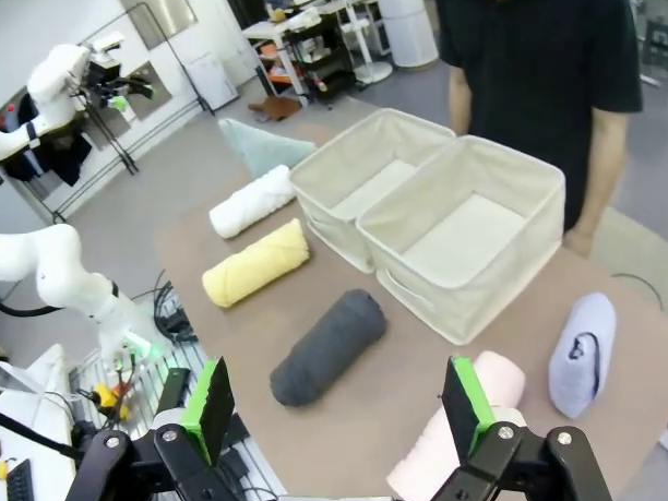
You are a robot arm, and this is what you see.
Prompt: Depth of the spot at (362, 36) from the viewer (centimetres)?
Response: 303.9 centimeters, roughly.

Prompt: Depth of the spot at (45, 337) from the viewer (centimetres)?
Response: 250.7 centimeters, roughly.

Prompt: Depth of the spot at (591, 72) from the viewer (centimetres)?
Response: 51.5 centimeters, roughly.

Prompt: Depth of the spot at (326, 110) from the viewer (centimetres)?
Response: 313.3 centimeters, roughly.

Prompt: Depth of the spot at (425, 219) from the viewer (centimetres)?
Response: 71.0 centimeters, roughly.

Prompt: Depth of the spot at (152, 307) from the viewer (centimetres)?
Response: 105.0 centimeters, roughly.

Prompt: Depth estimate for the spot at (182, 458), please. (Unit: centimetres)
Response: It's roughly 8.5 centimeters from the lens.

